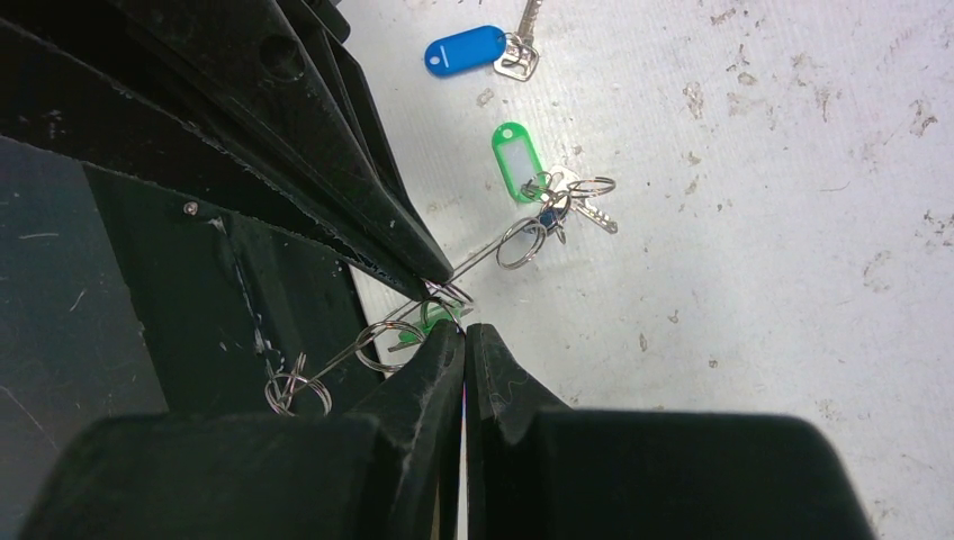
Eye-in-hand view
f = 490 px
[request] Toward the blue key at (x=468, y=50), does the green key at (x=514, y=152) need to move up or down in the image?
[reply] Up.
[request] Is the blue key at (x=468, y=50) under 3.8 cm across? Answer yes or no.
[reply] Yes.
